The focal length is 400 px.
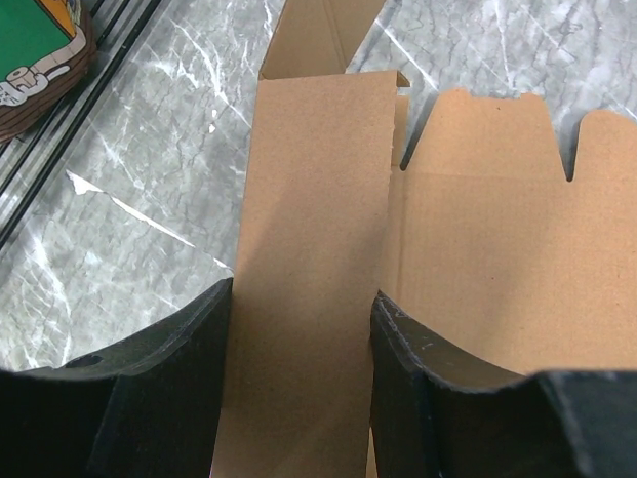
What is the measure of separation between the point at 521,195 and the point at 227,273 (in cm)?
17.2

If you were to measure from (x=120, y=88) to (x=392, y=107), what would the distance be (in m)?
0.210

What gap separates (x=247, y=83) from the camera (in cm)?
25.5

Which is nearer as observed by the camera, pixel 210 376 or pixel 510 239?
pixel 210 376

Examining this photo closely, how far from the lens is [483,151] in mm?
225

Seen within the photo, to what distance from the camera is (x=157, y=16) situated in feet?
0.878

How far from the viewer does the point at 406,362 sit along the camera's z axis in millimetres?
77

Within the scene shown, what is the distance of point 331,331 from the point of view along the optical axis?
0.396 feet

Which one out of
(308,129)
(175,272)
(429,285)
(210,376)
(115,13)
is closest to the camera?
(210,376)

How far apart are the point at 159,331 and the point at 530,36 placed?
27.1cm

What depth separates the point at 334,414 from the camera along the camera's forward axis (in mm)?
115

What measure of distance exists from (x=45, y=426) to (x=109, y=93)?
265mm

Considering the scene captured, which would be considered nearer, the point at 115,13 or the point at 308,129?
the point at 308,129

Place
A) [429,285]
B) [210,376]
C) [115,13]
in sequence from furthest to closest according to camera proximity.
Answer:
[115,13]
[429,285]
[210,376]

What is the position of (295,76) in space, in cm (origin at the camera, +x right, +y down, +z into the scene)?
(-0.9, -6.8, 16.8)

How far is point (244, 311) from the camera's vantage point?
130mm

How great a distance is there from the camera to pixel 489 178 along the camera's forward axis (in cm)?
22.2

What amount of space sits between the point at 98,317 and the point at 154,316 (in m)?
0.035

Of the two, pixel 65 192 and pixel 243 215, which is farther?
pixel 65 192

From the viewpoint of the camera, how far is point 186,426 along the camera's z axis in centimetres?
8.8

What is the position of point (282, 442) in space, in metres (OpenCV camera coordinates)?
(-0.011, 0.061, 0.118)

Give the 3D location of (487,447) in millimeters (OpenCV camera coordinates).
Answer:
(20, 25, 47)

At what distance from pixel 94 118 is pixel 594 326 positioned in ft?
1.051
